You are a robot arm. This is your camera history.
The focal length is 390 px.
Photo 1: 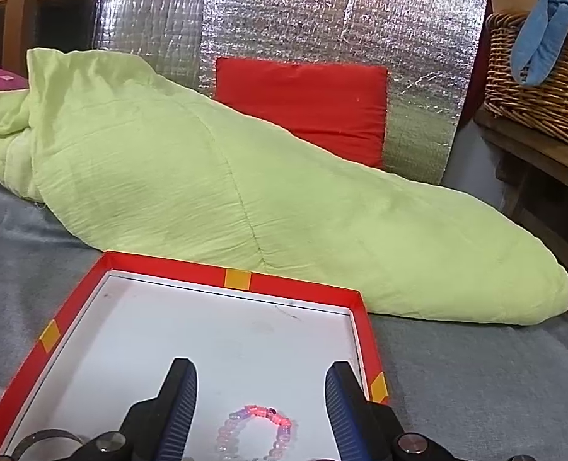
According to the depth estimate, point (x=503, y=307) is 16 in from the camera.
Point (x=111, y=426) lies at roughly 9 in from the camera.
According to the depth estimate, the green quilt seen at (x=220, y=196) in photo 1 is 16 in from the camera.
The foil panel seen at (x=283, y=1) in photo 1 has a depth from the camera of 33 in.
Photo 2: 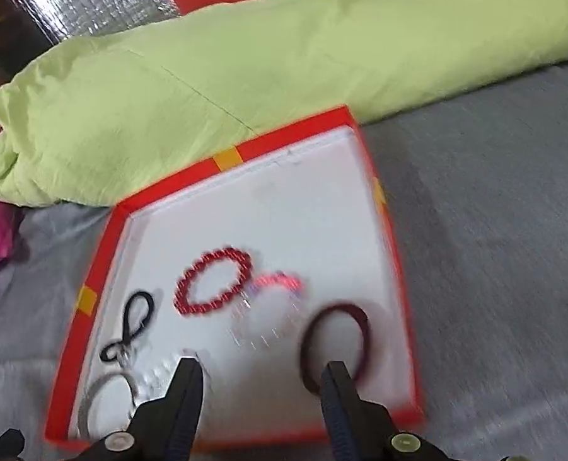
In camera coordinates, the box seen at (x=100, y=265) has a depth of 14 in.
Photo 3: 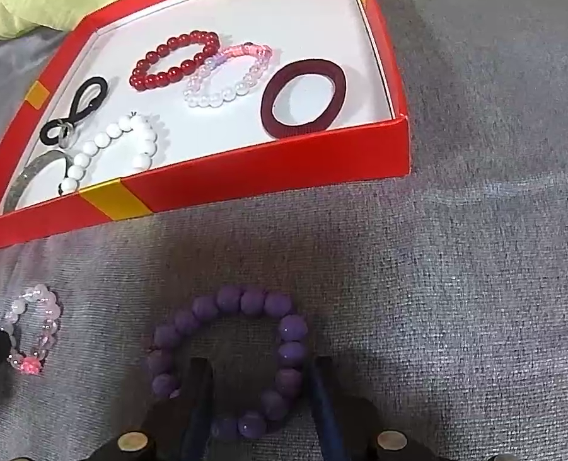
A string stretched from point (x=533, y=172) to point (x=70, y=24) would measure 19 in.
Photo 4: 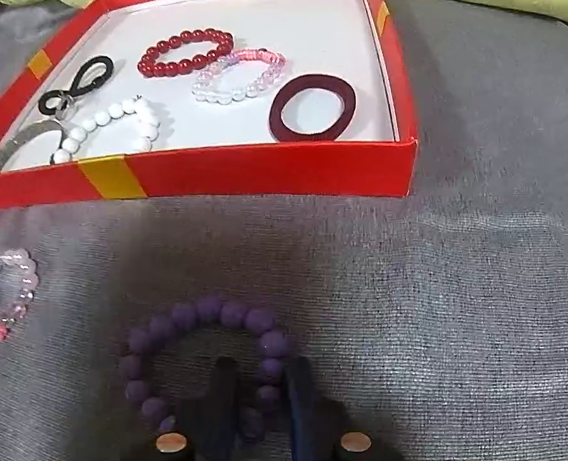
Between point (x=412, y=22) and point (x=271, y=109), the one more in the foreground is point (x=271, y=109).
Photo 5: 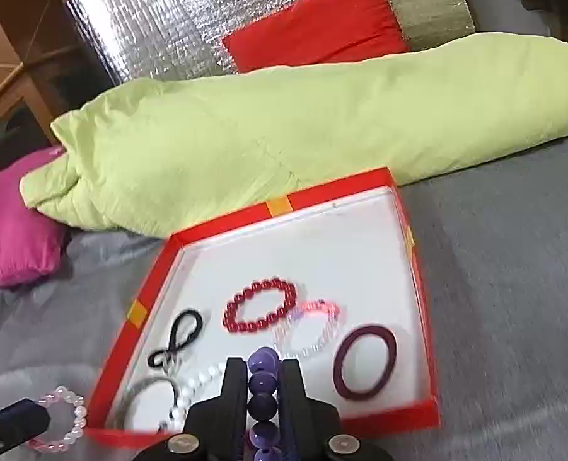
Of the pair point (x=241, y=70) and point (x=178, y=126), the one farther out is point (x=241, y=70).
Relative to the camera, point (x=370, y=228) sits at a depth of 14 in.
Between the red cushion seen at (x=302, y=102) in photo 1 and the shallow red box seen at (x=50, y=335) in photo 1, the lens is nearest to the shallow red box.
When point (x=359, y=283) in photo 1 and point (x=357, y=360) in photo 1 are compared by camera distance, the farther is point (x=359, y=283) in photo 1.
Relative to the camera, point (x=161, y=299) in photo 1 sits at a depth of 14 in.
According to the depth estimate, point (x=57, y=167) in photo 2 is 16 in from the camera.
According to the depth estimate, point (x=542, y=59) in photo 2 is 11 in from the camera.
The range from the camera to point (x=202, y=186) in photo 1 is 16 in.
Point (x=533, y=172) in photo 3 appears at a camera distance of 6 in.
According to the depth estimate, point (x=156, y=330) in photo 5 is 14 in from the camera.
